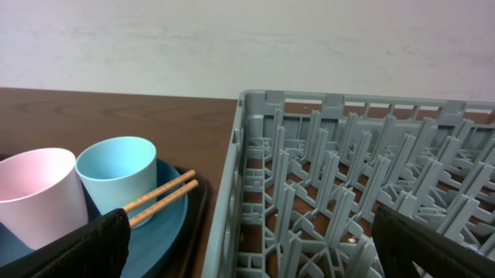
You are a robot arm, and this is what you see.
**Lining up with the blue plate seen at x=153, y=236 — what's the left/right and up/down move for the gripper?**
left 102 mm and down 142 mm

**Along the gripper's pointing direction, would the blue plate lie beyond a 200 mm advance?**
no

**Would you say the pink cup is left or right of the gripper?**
left

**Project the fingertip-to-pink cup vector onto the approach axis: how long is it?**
101 mm

